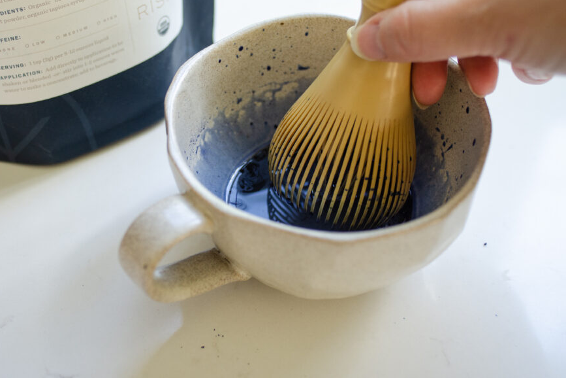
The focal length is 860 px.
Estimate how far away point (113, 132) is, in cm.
41.5
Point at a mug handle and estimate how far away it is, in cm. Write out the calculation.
Location: (165, 238)
Endpoints: (132, 222), (219, 286)
Size in pixels = √((219 − 132)² + (286 − 222)²) = 108 px
Real size ≈ 3.6 cm
Distance from the camera = focal length × real size / size in pixels = 860 × 3.6 / 108 = 28.7 cm
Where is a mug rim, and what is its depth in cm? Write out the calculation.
Location: (287, 227)
Endpoints: (164, 112), (455, 206)
Size in pixels = √((455 − 164)² + (206 − 112)²) = 306 px
Real size ≈ 10.3 cm
Distance from the camera = focal length × real size / size in pixels = 860 × 10.3 / 306 = 28.9 cm
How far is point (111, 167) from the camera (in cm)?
40.7
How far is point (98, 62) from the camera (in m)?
0.381
